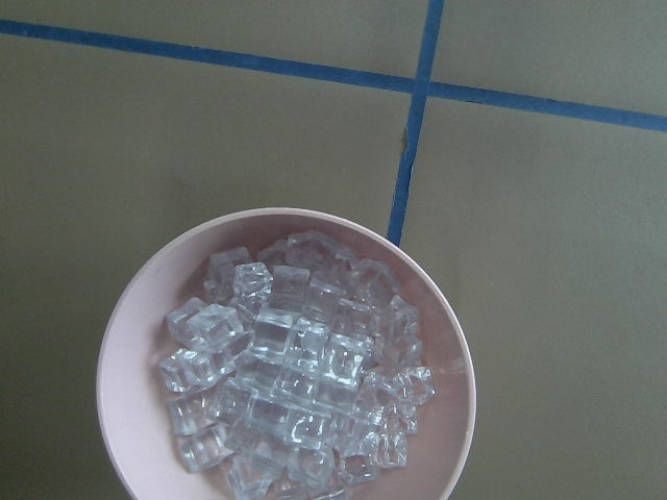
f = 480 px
distant one of pixel x=377, y=294, pixel x=217, y=184: Pixel x=217, y=184.
distant one of the pink bowl located at x=130, y=323, pixel x=53, y=383: Pixel x=53, y=383.
depth to pixel x=359, y=416: 29.6 cm.
camera-to-pixel x=460, y=59 distance: 33.2 cm.
pixel x=217, y=184 to the pink bowl located at x=130, y=323 straight line: 12.1 cm.
measured depth of pixel x=562, y=343: 34.0 cm.
range to pixel x=377, y=440: 29.9 cm.
